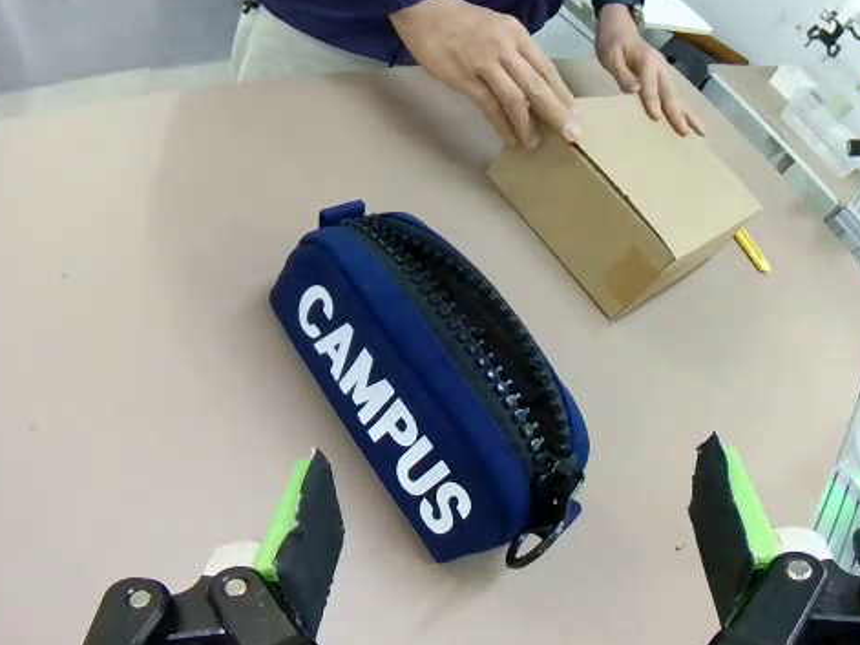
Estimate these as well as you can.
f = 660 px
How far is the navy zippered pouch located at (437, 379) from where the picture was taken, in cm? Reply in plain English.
The z-distance from the camera to the navy zippered pouch located at (437, 379) is 32 centimeters.
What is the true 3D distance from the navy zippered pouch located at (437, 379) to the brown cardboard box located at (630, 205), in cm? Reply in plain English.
The vector from the navy zippered pouch located at (437, 379) to the brown cardboard box located at (630, 205) has a length of 27 centimeters.
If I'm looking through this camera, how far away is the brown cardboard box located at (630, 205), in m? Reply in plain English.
Along the camera's viewing axis, the brown cardboard box located at (630, 205) is 0.52 meters out.
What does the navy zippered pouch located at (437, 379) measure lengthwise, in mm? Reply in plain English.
A ruler laid along the navy zippered pouch located at (437, 379) would read about 224 millimeters.
